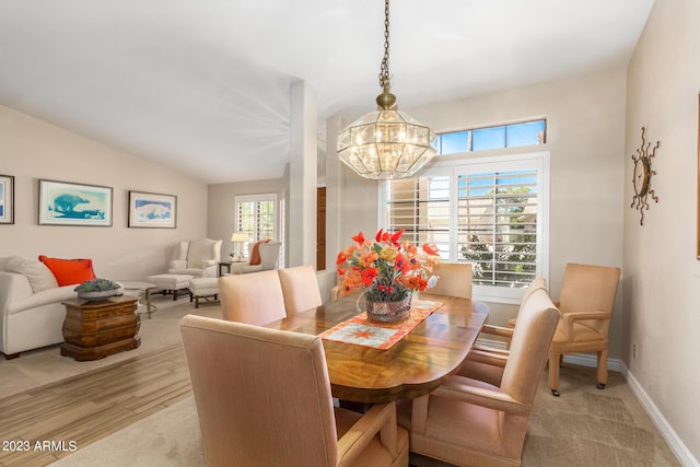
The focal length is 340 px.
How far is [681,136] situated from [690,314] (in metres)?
0.99

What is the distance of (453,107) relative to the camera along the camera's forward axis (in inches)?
150

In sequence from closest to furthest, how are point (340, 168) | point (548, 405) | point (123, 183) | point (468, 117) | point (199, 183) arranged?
point (548, 405) → point (468, 117) → point (340, 168) → point (123, 183) → point (199, 183)

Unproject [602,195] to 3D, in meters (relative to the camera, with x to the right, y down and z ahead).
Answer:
(2.29, -0.35, 3.10)

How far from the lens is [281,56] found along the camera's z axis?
3068 mm

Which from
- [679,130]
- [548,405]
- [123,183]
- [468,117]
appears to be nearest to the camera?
[679,130]

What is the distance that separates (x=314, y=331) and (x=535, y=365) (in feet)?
3.29

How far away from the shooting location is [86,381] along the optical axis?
2.80 metres

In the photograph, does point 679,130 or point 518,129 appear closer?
point 679,130

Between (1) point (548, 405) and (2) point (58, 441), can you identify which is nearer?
(2) point (58, 441)

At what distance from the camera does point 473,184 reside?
363 centimetres

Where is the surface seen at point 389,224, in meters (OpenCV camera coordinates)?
(0.48, -0.11, 4.13)

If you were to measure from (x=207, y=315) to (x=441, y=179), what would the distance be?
3.75 meters

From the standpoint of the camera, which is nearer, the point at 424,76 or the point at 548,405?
the point at 548,405

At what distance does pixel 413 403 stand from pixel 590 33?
2953 mm

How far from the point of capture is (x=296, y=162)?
3.66 meters

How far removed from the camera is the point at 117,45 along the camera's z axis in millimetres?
3137

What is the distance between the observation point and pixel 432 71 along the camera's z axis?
10.6ft

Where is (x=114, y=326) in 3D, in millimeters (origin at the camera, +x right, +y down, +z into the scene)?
(-2341, 923, 3395)

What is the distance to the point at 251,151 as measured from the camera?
587 cm

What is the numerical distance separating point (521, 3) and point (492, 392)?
2468 mm

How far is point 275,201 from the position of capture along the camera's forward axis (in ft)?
23.4

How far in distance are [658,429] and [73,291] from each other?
5033 mm
